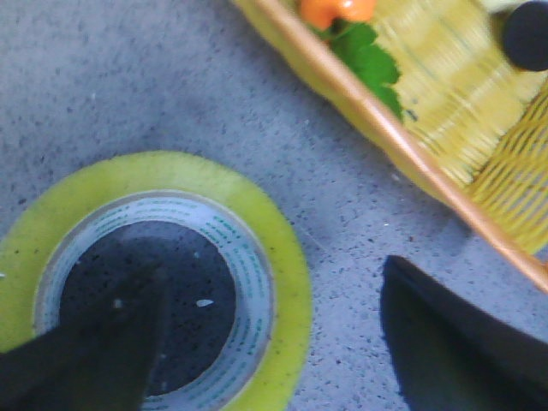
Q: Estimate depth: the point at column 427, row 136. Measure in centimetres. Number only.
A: 26.6
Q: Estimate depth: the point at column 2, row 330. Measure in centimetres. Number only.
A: 12.8
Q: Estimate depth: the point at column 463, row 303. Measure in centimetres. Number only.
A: 9.0
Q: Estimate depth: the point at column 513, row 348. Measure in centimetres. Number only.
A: 7.1
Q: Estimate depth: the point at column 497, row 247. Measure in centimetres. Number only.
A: 19.1
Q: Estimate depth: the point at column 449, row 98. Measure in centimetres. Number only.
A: 28.3
